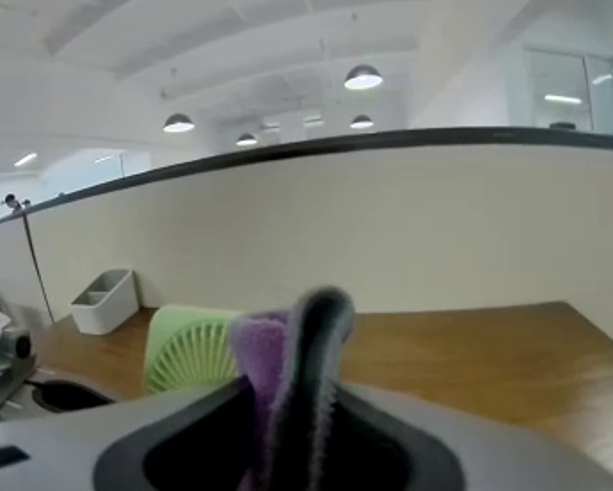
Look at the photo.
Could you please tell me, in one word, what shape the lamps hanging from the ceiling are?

Dome

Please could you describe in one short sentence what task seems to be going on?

The gripper seems to be handling a soft cloth over a table.

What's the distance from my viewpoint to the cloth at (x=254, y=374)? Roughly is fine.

0.09 meters, roughly.

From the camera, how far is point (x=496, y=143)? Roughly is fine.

That's 0.34 meters.

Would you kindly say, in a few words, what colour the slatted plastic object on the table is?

Light green

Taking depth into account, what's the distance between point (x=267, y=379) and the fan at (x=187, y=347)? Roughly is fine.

About 0.09 meters.

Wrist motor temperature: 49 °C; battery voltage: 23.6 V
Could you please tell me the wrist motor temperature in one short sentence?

The wrist motor temperature is 49 °C.

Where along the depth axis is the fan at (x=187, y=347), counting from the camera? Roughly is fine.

0.15 meters.

